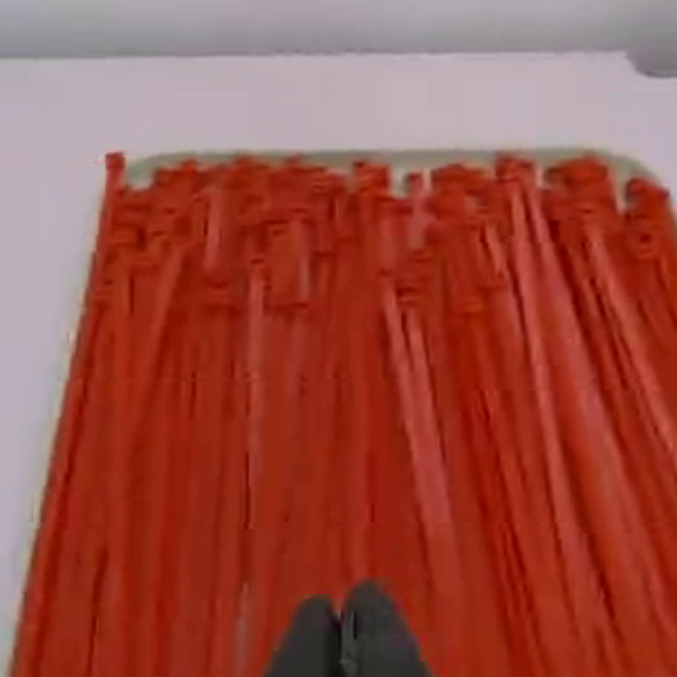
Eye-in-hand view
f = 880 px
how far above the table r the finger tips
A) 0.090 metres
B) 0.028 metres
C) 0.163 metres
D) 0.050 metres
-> C
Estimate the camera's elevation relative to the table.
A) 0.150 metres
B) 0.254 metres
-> B
